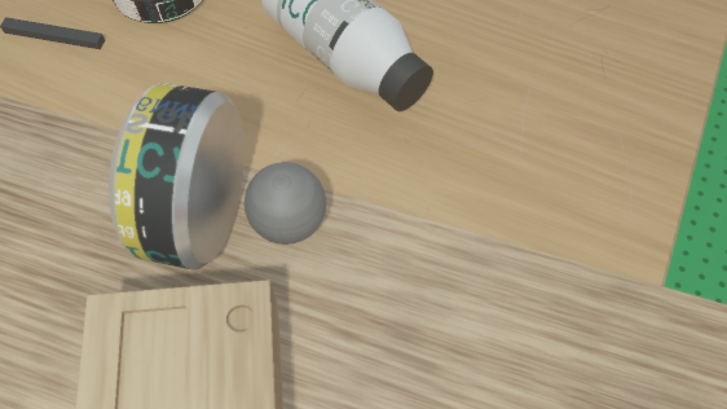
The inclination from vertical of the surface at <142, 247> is 8 degrees.
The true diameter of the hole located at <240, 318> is 1.2 cm.
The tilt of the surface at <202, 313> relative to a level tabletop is 0 degrees.
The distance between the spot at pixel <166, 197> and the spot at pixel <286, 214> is 6.1 cm.
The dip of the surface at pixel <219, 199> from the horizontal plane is 90 degrees.
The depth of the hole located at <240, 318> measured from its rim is 0.4 cm.
